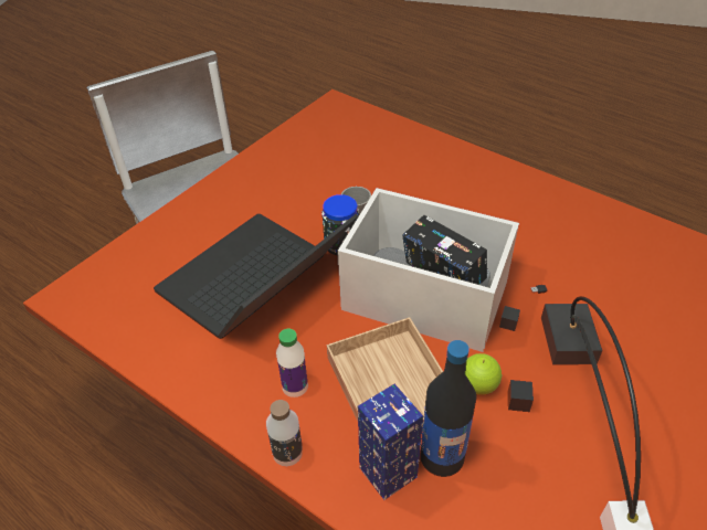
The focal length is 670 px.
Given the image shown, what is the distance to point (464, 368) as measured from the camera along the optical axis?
935 mm

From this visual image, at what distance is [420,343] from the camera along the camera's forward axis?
1.277 m

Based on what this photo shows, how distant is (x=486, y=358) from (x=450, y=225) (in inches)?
11.82

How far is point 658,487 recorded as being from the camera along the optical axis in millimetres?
1083

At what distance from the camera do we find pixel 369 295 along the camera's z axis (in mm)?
1304

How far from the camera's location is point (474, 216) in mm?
1315

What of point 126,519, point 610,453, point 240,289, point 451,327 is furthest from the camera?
point 126,519

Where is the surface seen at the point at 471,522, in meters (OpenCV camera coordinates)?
(0.187, 0.410, 1.051)

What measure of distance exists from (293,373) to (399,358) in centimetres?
22.0

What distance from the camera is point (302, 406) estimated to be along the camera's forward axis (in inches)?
47.66

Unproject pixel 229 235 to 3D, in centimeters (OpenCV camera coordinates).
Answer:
(-28.1, -6.6, 151.9)

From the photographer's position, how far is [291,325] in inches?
52.98

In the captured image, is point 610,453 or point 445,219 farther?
point 445,219

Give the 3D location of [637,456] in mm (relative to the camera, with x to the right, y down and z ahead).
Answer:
(419, 282, 964)

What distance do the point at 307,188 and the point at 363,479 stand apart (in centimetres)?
78.4

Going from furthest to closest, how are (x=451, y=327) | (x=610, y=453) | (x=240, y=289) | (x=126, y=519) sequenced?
1. (x=126, y=519)
2. (x=240, y=289)
3. (x=451, y=327)
4. (x=610, y=453)

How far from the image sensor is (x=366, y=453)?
3.453 feet

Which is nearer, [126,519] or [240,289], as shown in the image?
[240,289]

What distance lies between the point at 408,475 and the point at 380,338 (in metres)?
0.304

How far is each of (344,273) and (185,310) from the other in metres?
0.341

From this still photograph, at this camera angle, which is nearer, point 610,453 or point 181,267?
point 610,453

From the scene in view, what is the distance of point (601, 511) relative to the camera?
105.7cm

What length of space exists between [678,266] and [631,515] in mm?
667
